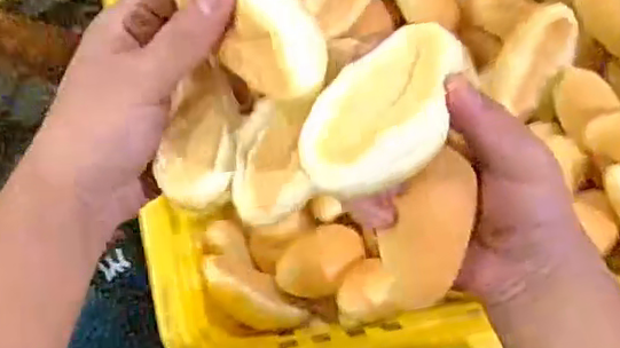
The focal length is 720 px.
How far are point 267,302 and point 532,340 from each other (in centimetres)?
22.2

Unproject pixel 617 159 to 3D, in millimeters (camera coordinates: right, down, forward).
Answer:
(207, -9, 511)

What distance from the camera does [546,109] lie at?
0.57m

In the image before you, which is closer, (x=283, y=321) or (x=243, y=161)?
(x=243, y=161)

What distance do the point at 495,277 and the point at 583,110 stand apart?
263 mm

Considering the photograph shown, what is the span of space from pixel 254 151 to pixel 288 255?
225mm

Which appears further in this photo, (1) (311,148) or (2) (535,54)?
(2) (535,54)

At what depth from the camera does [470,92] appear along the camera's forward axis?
0.921 ft

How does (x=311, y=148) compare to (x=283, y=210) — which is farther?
(x=283, y=210)

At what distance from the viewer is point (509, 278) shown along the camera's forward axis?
339 mm

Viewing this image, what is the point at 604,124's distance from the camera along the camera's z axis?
0.51 meters

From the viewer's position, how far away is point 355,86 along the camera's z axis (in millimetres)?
279

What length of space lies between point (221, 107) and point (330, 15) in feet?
0.80

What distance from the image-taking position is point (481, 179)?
314mm

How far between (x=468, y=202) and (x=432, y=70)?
6.6 cm

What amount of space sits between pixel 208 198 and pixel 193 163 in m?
0.02

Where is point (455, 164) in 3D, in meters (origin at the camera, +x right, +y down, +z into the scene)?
(0.061, -0.004, 0.315)

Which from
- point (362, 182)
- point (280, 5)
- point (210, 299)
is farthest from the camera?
point (210, 299)

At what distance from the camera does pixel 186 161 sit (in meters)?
0.32

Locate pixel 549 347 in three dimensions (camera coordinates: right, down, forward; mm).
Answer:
(106, 78, 334)

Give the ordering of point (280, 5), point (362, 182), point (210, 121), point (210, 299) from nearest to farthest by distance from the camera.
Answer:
point (362, 182) → point (280, 5) → point (210, 121) → point (210, 299)

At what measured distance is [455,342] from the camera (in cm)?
44.8

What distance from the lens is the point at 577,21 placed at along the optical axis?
1.839ft
